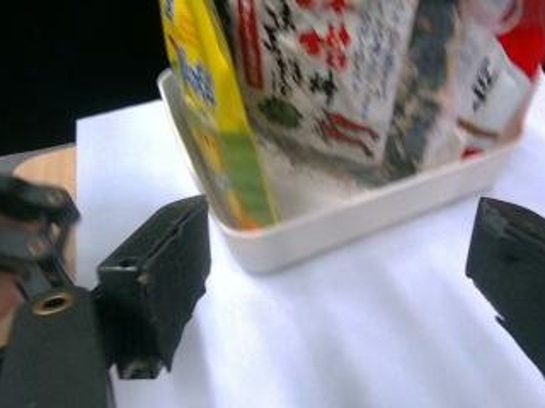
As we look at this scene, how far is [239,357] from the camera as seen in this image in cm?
20.8

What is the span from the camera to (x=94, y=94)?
1195 millimetres

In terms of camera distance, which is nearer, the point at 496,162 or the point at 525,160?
the point at 496,162

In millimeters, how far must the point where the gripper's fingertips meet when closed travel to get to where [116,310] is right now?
65

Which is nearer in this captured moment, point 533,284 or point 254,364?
point 533,284

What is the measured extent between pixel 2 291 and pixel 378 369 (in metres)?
0.18

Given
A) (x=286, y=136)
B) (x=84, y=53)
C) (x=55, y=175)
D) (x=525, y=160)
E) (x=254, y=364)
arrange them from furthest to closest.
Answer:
1. (x=84, y=53)
2. (x=55, y=175)
3. (x=525, y=160)
4. (x=286, y=136)
5. (x=254, y=364)

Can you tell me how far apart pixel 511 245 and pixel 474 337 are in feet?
0.48

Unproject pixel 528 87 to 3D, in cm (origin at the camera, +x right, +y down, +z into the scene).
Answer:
(13.6, -6.2, 18.4)

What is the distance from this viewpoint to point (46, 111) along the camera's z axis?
1.19 m

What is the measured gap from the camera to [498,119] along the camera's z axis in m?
0.21

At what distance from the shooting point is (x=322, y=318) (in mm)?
217

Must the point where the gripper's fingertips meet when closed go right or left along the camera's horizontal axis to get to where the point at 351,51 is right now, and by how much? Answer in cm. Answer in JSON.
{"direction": "right", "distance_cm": 2.0}

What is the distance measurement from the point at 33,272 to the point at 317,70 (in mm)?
156

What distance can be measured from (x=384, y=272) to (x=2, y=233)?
19.7cm

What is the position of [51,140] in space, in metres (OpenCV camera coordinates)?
(-0.717, -0.209, 1.265)

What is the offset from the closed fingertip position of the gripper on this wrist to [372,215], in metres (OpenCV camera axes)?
(0.046, 0.001, 0.123)

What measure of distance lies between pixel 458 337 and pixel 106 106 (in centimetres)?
127.7

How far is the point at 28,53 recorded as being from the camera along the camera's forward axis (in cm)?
106.0

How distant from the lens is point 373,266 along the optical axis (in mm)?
238

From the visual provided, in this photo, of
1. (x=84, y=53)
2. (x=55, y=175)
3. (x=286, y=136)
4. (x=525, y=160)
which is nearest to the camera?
(x=286, y=136)

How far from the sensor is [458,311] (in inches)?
8.21

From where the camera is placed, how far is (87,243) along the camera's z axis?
0.28 metres

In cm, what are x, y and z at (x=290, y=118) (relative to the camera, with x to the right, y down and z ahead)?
(1.2, -5.3, 23.0)

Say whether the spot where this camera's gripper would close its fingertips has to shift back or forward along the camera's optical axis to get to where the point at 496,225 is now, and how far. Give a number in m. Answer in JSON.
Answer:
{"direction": "back", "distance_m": 0.026}

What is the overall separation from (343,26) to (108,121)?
12.19 inches
